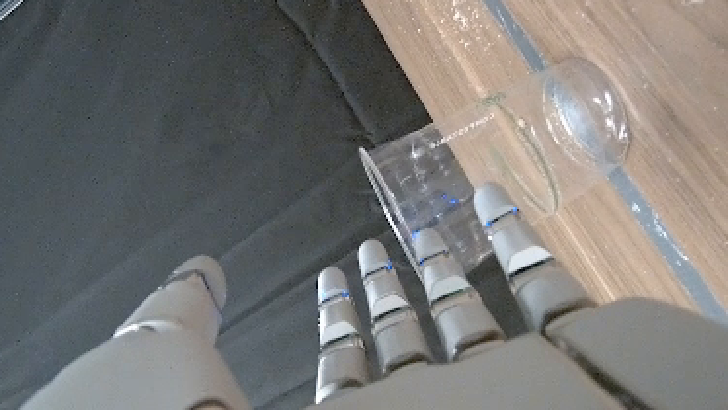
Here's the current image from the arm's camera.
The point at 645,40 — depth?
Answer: 20.3 cm
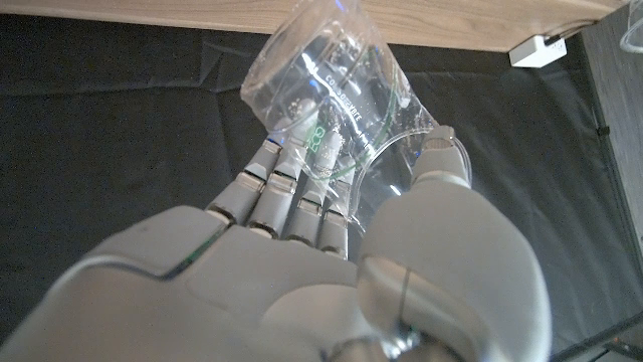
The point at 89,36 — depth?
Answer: 40.9 cm
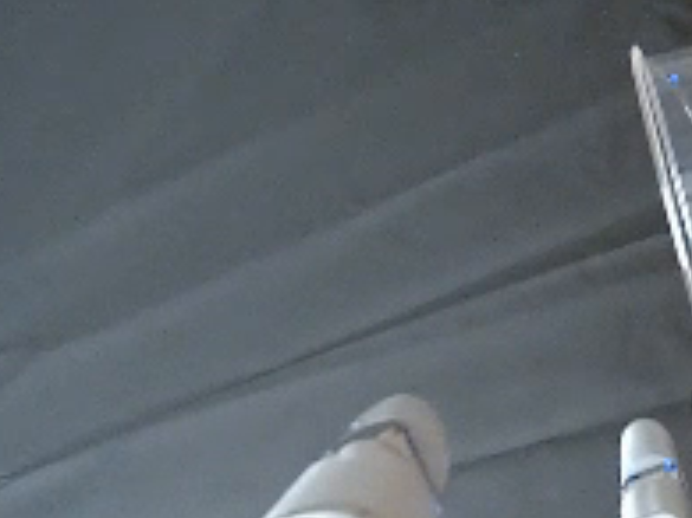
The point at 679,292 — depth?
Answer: 49.9 cm
